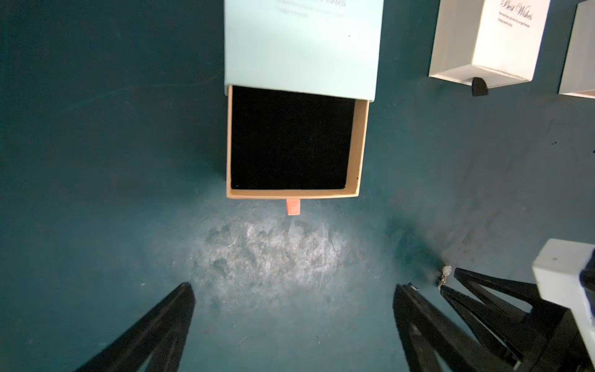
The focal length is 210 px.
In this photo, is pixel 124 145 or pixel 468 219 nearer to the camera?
pixel 124 145

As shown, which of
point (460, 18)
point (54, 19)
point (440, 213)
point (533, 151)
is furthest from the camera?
point (533, 151)

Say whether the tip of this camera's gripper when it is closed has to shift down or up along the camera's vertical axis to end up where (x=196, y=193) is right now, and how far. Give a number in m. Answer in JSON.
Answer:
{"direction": "up", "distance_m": 0.043}

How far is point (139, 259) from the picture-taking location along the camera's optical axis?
13.7 cm

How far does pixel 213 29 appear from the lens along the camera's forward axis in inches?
5.01

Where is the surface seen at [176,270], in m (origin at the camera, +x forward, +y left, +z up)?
(0.146, 0.084, -0.059)

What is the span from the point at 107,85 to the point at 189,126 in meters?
0.045

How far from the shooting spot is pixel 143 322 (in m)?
0.069

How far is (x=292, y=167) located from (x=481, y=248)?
27.4 cm

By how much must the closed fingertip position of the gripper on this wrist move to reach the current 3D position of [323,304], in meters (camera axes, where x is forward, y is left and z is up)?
(0.098, -0.026, -0.056)

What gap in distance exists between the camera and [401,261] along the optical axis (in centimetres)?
21.5

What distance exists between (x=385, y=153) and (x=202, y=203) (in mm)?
154

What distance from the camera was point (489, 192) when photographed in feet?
0.791

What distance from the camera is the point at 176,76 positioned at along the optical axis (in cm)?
12.6

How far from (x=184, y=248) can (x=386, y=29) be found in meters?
0.216

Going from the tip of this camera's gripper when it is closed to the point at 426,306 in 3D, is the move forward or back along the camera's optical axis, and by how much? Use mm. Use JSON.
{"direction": "back", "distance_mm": 17}

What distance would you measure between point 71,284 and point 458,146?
32.9 cm

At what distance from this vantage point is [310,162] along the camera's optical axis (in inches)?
5.58

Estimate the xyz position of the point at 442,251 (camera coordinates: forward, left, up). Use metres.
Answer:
(0.234, -0.166, -0.074)

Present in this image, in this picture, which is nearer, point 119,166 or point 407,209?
point 119,166

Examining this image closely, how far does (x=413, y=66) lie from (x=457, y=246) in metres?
0.194

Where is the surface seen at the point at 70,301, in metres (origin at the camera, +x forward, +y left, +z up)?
(0.129, 0.141, -0.070)

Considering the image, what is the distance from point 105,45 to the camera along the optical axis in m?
0.113

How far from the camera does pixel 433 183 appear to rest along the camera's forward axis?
21.0 cm

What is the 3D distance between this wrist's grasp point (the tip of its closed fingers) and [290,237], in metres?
0.075

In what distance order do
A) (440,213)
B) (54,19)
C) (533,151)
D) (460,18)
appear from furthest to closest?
1. (533,151)
2. (440,213)
3. (460,18)
4. (54,19)

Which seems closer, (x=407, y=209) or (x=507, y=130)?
(x=407, y=209)
